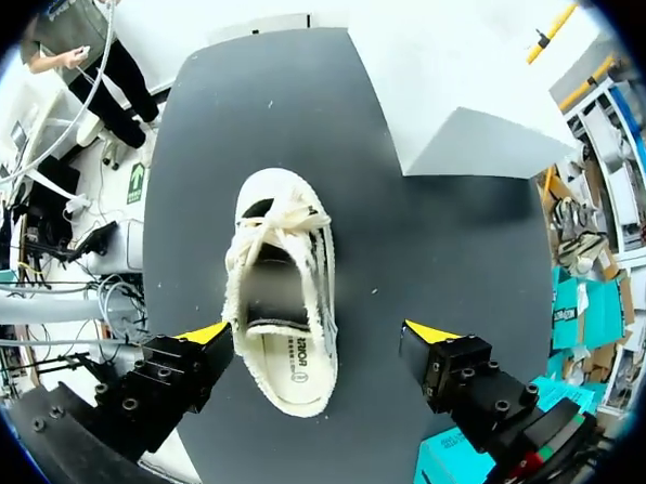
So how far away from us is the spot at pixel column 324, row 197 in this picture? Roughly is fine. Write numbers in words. twenty-seven centimetres
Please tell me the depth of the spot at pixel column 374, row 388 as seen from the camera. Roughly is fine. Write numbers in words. twenty-three centimetres
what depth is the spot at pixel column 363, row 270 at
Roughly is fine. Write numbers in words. twenty-six centimetres
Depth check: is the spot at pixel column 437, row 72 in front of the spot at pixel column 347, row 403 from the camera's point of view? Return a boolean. true
